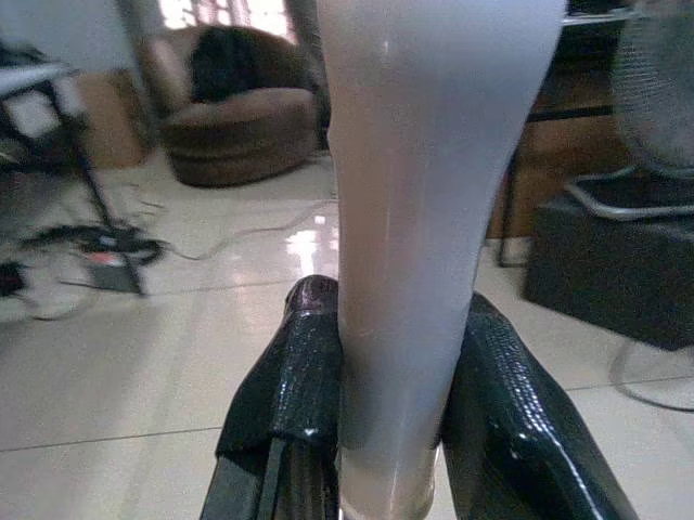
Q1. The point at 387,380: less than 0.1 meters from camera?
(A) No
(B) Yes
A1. B

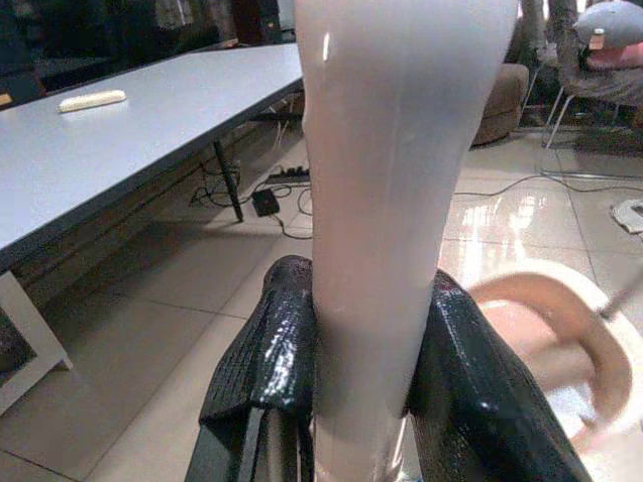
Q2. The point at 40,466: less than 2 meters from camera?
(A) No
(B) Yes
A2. B

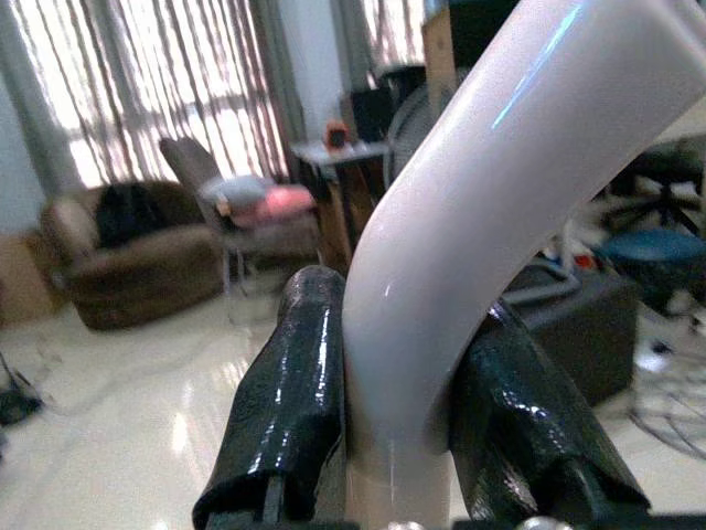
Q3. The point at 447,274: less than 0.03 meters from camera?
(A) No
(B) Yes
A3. A

